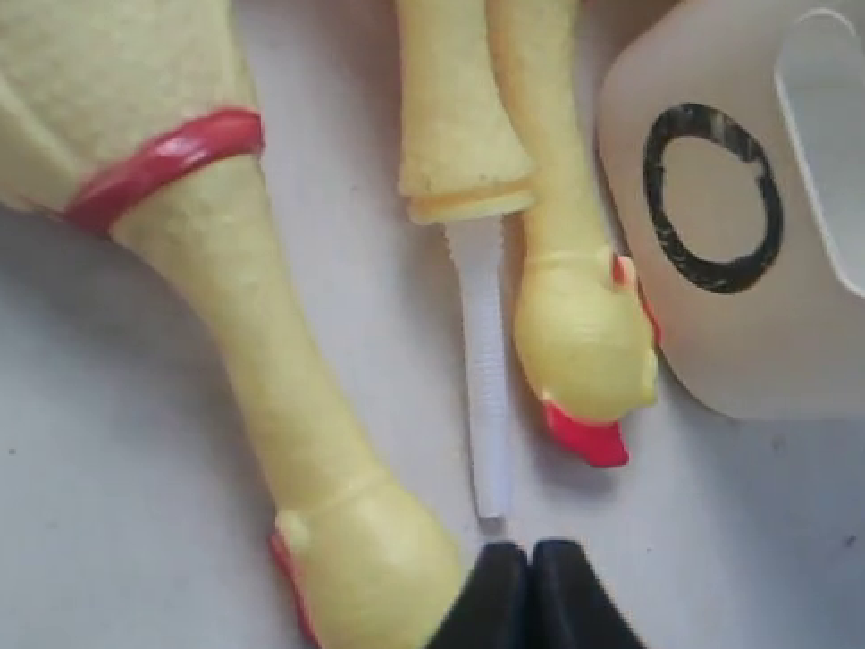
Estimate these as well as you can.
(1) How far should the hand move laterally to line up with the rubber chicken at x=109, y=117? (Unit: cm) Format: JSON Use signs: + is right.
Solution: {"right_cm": -8.6}
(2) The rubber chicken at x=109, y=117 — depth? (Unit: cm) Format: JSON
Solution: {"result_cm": 18.5}
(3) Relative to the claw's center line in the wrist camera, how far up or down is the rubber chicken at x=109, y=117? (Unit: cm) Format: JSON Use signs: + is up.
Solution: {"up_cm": 5.7}
